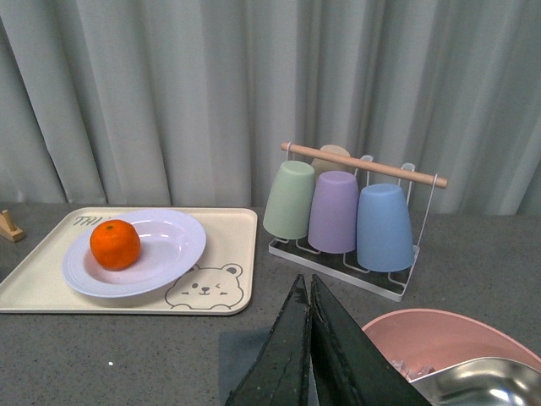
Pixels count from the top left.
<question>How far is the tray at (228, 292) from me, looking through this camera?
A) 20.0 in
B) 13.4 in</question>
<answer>A)</answer>
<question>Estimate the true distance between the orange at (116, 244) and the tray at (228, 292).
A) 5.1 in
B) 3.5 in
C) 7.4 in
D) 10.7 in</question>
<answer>C)</answer>
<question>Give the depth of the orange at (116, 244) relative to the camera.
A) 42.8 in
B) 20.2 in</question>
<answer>B)</answer>
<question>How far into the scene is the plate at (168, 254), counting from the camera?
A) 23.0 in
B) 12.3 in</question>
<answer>A)</answer>
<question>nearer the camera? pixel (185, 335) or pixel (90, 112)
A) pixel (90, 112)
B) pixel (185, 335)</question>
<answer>B)</answer>
